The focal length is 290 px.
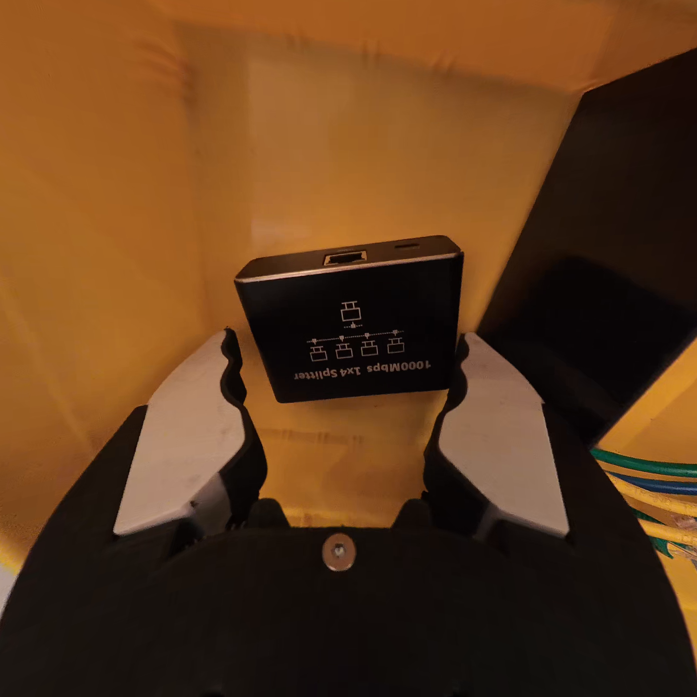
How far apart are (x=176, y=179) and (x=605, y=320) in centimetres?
14.0

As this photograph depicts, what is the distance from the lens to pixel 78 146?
2.68 inches

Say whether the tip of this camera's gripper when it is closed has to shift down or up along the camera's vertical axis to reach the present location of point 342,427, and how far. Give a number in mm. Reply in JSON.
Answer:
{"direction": "down", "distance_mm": 61}

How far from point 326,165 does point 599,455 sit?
19.1 centimetres

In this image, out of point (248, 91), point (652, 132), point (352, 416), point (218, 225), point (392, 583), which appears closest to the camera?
point (392, 583)

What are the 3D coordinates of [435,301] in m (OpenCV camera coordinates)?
(0.033, -0.018, 0.110)

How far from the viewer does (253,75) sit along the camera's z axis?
0.098 meters

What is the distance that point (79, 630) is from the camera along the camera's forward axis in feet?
0.146

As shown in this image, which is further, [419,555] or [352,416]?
[352,416]

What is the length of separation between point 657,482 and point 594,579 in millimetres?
149

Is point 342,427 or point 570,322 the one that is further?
point 342,427

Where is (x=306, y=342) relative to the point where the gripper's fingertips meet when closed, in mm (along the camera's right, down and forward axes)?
(-17, 7, -23)

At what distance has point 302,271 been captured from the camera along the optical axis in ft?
0.347

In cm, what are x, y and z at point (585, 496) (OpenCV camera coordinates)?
(5.0, 3.1, 6.2)

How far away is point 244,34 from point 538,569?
0.158m

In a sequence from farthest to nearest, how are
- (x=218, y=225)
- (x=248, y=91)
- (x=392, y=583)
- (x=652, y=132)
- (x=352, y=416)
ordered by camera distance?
(x=352, y=416) > (x=218, y=225) > (x=248, y=91) > (x=652, y=132) > (x=392, y=583)

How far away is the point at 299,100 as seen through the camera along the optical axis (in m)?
0.101

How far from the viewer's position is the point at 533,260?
108mm

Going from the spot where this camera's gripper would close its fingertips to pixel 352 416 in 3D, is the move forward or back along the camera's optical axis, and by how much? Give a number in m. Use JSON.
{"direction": "forward", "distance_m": 0.044}

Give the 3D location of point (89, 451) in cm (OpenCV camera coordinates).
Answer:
(-7.6, 3.0, 8.6)

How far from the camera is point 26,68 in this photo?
0.056 meters

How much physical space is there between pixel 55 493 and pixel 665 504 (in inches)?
9.23

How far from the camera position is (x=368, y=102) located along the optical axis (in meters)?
0.101

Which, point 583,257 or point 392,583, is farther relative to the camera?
point 583,257

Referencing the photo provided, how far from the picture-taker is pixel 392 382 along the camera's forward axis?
0.433 ft

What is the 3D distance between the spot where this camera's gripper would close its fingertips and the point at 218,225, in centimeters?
7.3

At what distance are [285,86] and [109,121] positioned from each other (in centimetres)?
5.6
